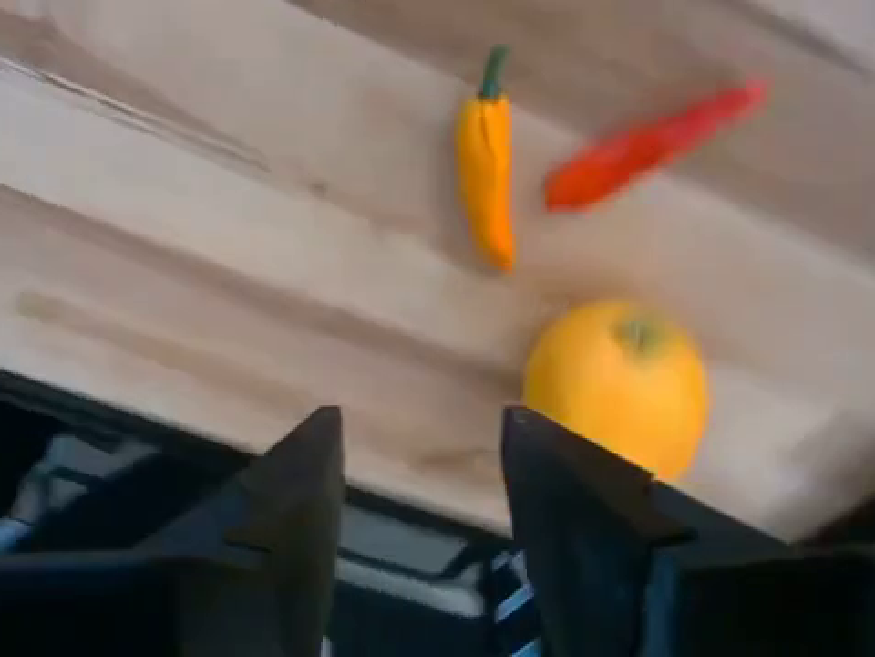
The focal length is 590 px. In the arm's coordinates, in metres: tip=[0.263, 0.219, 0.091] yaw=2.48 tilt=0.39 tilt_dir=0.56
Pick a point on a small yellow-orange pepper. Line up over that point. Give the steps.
Small yellow-orange pepper: at (485, 163)
Going straight down, the gripper lands at: (455, 189)
Offset right in the image ≈ 0.007 m
Offset up in the image ≈ 0.013 m
Image right, in the arm's axes = (cos(yaw), sin(yaw)) = (cos(2.48), sin(2.48)) = (-0.789, 0.614)
Image up, in the arm's axes = (-sin(yaw), cos(yaw)) = (-0.614, -0.789)
Move = offset right × image right + offset up × image up = 0.007 × (-0.789, 0.614) + 0.013 × (-0.614, -0.789) = (-0.014, -0.006) m
Goal = tip + move = (0.263, 0.219) + (-0.014, -0.006) = (0.249, 0.213) m
Distance to move = √((-0.014)² + (-0.006)²) = 0.015 m
Lined up already (within 0.02 m)? 0.015 < 0.02, so yes
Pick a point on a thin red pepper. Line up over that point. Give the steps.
Thin red pepper: at (649, 141)
Going straight down, the gripper lands at: (455, 189)
Offset right in the image ≈ 0.049 m
Offset up in the image ≈ 0.020 m
Image right, in the arm's axes = (cos(yaw), sin(yaw)) = (cos(2.48), sin(2.48)) = (-0.789, 0.614)
Image up, in the arm's axes = (-sin(yaw), cos(yaw)) = (-0.614, -0.789)
Move = offset right × image right + offset up × image up = 0.049 × (-0.789, 0.614) + 0.020 × (-0.614, -0.789) = (-0.051, 0.014) m
Goal = tip + move = (0.263, 0.219) + (-0.051, 0.014) = (0.212, 0.233) m
Distance to move = √((-0.051)² + 0.014²) = 0.053 m
Lined up already (within 0.02 m)? 0.053 ≥ 0.02, so no
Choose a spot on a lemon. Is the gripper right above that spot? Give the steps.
Lemon: at (617, 387)
Going straight down, the gripper lands at: (455, 189)
Offset right in the image ≈ 0.051 m
Offset up in the image ≈ -0.039 m
Image right, in the arm's axes = (cos(yaw), sin(yaw)) = (cos(2.48), sin(2.48)) = (-0.789, 0.614)
Image up, in the arm's axes = (-sin(yaw), cos(yaw)) = (-0.614, -0.789)
Move = offset right × image right + offset up × image up = 0.051 × (-0.789, 0.614) + (-0.039) × (-0.614, -0.789) = (-0.016, 0.062) m
Goal = tip + move = (0.263, 0.219) + (-0.016, 0.062) = (0.247, 0.281) m
Distance to move = √((-0.016)² + 0.062²) = 0.064 m
Lined up (within 0.02 m)? 0.064 ≥ 0.02, so no
